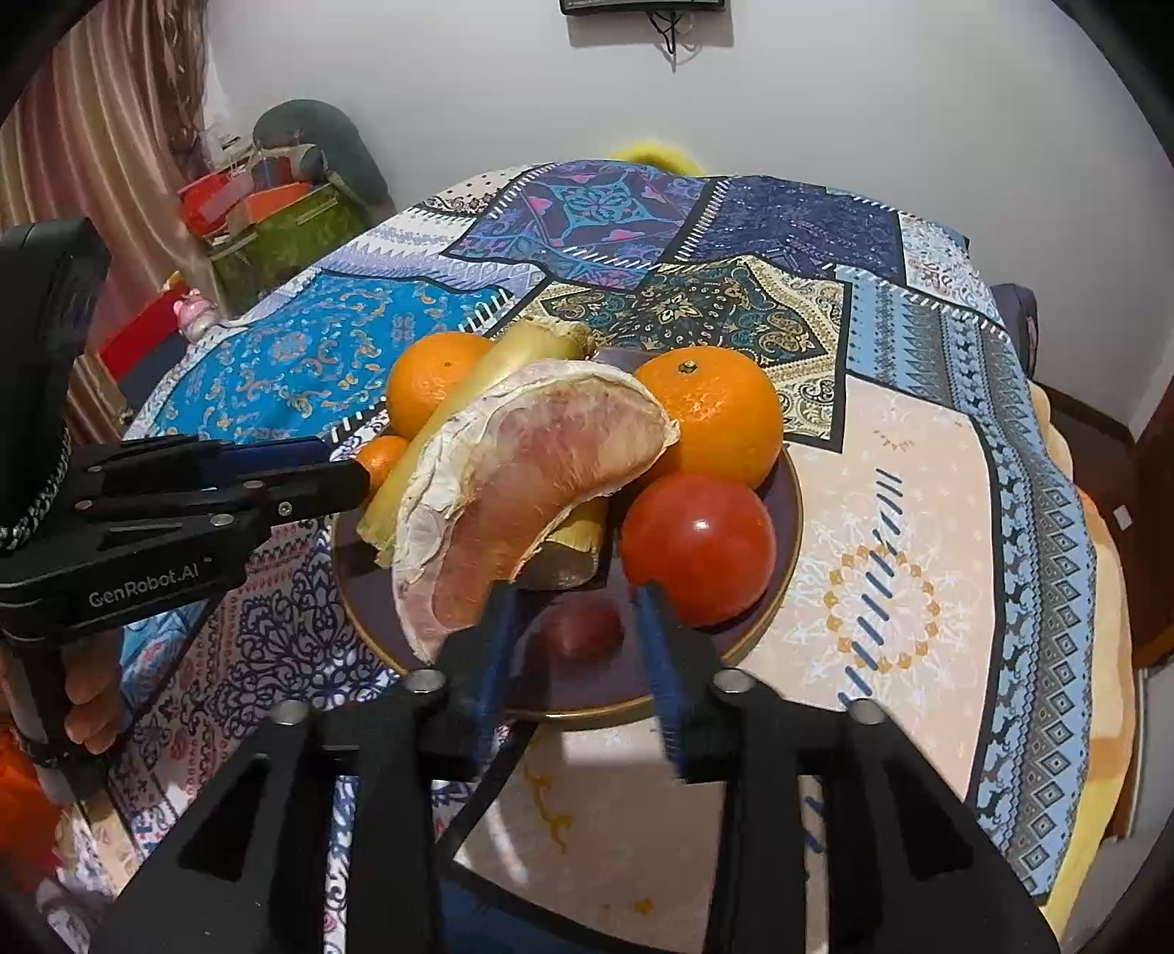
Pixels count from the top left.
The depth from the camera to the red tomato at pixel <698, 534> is 12.2 cm.
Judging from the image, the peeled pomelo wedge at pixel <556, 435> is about 9.3 cm long.
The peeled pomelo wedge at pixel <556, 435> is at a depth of 13.0 cm.
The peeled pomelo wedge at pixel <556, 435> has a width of 4.4 cm.
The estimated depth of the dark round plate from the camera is 12.1 cm.
